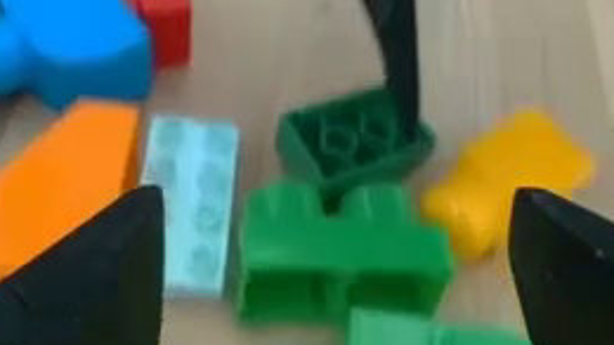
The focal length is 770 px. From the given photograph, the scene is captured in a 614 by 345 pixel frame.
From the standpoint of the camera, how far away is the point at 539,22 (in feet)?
1.147

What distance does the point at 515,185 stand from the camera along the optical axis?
10.06 inches

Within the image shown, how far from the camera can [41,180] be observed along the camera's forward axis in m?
0.227

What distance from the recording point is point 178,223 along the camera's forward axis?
0.251 m

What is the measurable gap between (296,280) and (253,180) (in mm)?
53

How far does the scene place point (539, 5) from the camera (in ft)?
1.168

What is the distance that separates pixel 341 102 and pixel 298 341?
0.083 m

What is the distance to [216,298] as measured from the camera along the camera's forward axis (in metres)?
0.249

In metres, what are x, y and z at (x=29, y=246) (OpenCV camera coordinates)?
(-0.078, 0.021, 0.215)

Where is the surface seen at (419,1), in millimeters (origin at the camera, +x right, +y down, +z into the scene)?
(51, -78, 346)

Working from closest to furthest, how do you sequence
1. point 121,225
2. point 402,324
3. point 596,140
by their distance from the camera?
point 121,225
point 402,324
point 596,140

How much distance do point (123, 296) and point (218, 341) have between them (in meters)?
0.163

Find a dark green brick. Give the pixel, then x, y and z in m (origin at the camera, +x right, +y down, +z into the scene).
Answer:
(355, 142), at (0.016, -0.011, 0.265)

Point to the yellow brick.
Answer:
(506, 180)

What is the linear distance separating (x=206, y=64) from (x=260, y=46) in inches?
1.00

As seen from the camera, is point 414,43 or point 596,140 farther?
point 596,140

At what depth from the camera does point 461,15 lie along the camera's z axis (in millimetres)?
344

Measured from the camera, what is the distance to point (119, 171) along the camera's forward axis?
9.20 inches

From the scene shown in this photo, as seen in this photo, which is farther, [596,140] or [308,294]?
[596,140]
